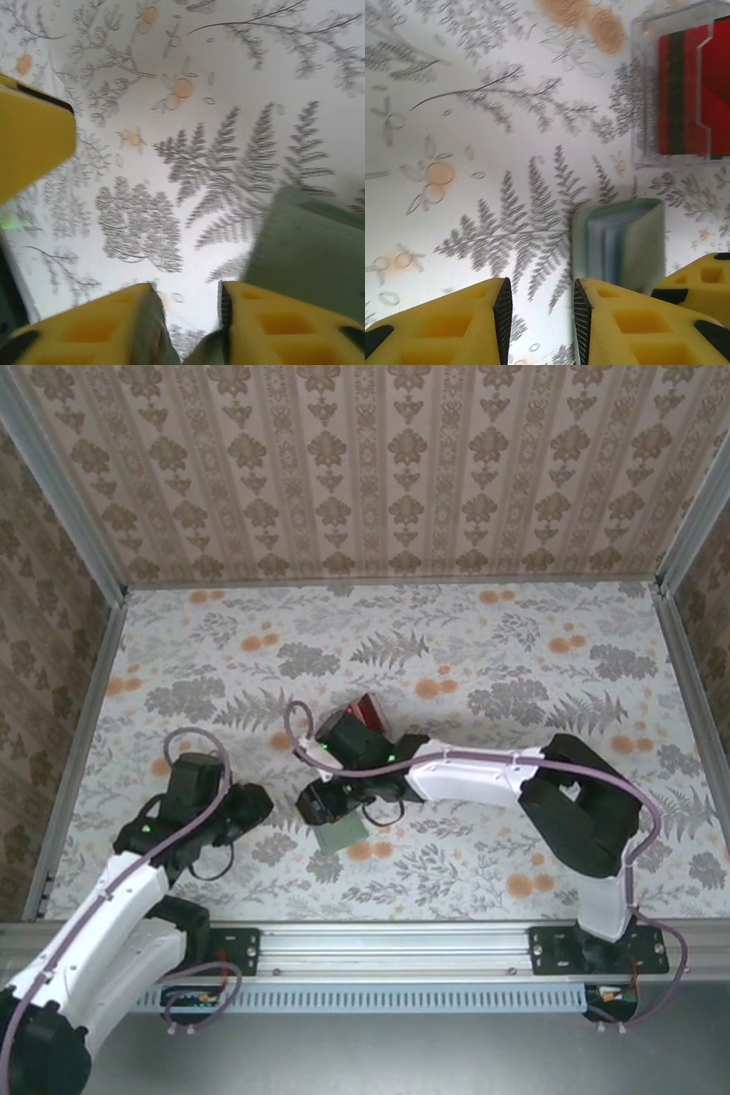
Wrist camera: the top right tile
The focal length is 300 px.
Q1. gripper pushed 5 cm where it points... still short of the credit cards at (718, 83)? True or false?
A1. true

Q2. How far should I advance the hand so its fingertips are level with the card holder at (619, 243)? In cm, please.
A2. 6.4

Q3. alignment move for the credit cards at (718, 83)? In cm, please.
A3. right 11.7, up 4.6

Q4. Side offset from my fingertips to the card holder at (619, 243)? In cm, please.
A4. right 4.3

